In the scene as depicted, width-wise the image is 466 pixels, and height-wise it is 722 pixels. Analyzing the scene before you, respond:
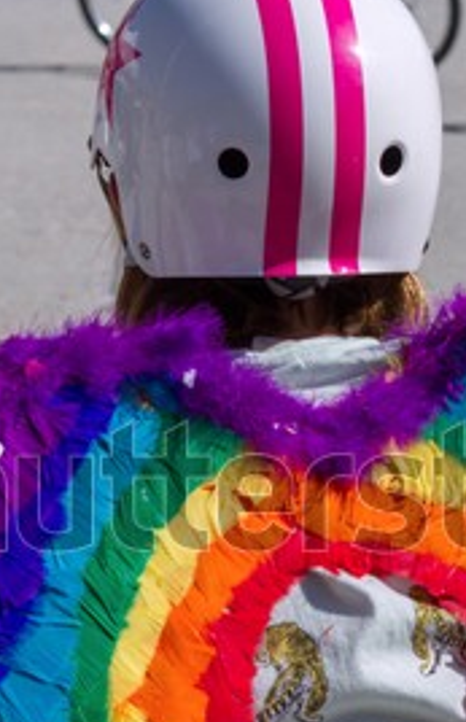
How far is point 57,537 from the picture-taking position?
6.62ft

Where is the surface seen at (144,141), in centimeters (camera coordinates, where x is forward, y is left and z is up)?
(223, 7, 17)

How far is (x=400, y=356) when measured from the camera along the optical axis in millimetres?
2128

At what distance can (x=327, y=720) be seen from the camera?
1.98 metres

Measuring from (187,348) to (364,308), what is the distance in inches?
9.1

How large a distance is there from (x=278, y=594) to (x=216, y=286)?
328mm

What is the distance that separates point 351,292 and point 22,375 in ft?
1.08

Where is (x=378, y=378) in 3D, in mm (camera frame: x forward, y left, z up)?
(2104, -110, -13)

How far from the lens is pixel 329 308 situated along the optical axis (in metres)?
2.24

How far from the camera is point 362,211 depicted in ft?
7.16

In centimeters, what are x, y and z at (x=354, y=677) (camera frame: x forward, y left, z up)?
(196, -9, -22)

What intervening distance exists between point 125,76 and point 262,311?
0.22m

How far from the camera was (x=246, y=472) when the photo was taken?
6.71 feet

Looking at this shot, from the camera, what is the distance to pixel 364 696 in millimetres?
1962

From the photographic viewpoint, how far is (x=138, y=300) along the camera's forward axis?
226cm

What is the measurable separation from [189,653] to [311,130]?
0.42 metres

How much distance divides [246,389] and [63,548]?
18cm

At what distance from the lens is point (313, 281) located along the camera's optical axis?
2201 millimetres
